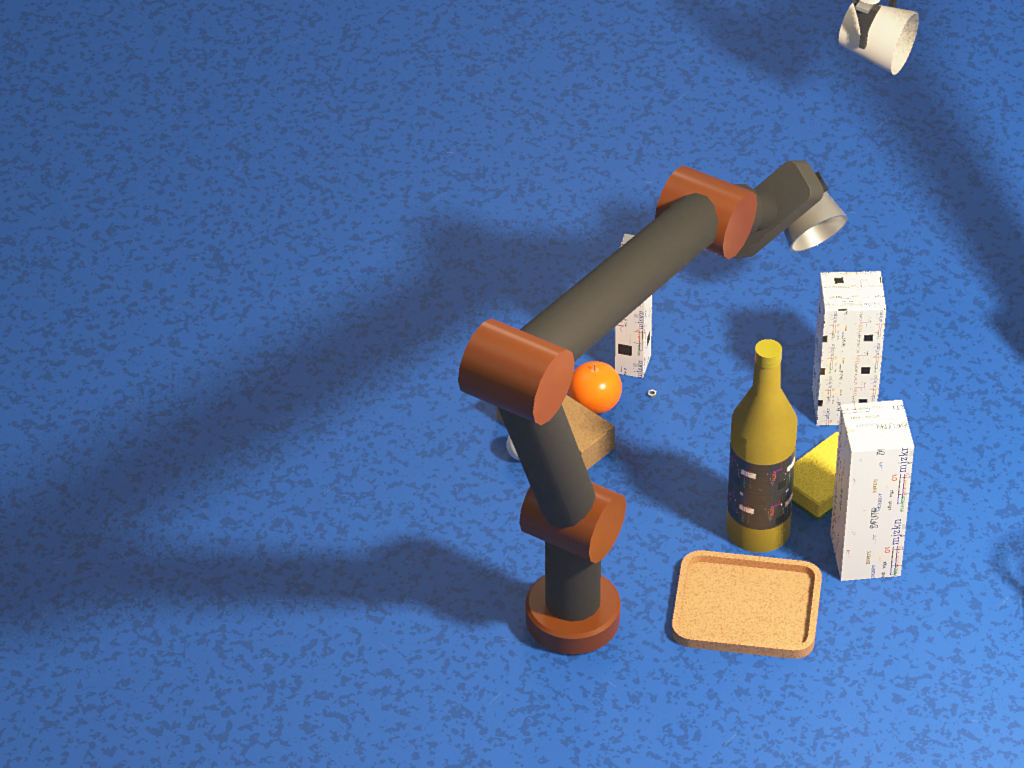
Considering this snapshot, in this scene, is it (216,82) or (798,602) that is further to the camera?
(216,82)

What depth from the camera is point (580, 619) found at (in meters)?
3.882

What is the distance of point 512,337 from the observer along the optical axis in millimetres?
3480

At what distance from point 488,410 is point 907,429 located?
585 mm

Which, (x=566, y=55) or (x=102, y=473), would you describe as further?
(x=566, y=55)

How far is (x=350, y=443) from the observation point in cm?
413.7

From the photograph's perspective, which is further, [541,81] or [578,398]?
[541,81]

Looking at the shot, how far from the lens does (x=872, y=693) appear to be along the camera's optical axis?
3847 mm

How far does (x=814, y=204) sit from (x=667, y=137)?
1.796 feet

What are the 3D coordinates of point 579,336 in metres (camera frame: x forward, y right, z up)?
(3.564, 0.071, 0.050)

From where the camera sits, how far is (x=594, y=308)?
11.838ft

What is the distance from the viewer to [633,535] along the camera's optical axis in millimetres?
4023

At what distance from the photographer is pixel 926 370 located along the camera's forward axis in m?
4.214

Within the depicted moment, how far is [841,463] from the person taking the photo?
389.4 centimetres

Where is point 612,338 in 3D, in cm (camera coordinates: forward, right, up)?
(426.2, 12.7, 5.7)

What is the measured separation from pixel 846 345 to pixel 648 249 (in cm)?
40.3

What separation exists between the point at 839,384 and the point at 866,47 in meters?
0.448
